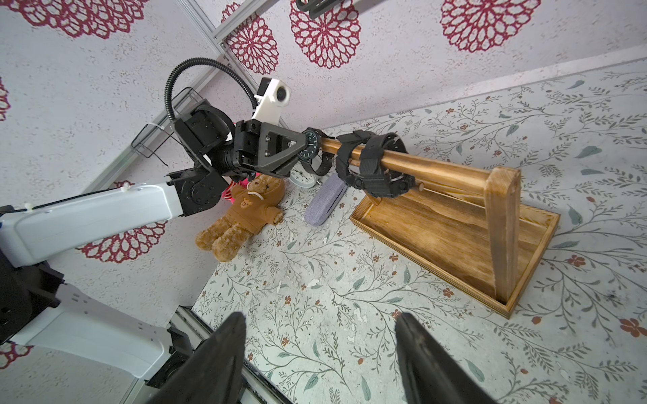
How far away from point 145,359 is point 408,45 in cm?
81.3

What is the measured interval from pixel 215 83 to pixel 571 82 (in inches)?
36.71

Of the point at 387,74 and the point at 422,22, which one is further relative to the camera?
the point at 387,74

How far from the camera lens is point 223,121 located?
1.187ft

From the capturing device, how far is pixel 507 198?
0.15 m

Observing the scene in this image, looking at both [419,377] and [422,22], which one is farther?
[422,22]

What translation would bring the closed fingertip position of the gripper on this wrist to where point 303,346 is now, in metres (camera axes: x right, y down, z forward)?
(-0.033, 0.212, 0.333)

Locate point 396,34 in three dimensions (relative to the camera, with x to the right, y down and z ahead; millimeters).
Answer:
(189, -379, 562)

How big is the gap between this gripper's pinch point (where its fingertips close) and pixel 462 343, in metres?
0.32

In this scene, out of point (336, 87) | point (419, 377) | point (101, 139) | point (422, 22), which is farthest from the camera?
point (336, 87)

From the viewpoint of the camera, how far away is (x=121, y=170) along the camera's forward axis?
597mm

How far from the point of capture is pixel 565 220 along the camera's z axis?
0.33m

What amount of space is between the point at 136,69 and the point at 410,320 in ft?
2.79

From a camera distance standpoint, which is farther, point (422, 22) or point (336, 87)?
point (336, 87)

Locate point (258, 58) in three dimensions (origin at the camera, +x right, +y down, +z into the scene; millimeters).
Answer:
(-216, -455, 787)

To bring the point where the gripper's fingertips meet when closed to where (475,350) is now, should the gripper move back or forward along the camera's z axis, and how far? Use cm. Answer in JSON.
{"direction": "forward", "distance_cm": 20.4}

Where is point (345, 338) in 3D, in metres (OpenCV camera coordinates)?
(0.044, 0.230, 0.396)

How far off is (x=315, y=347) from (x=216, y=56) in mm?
878

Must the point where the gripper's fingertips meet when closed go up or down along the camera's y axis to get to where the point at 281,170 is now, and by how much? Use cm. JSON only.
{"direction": "up", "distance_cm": 9.1}

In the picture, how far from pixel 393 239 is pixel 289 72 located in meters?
0.63

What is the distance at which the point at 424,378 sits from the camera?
7.3 cm

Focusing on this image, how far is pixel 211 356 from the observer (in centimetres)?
6.9

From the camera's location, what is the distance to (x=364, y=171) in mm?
245

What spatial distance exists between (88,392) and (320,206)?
0.72m

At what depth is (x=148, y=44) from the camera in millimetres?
639

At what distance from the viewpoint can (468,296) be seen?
0.34 metres

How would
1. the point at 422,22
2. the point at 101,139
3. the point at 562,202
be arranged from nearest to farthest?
1. the point at 562,202
2. the point at 422,22
3. the point at 101,139
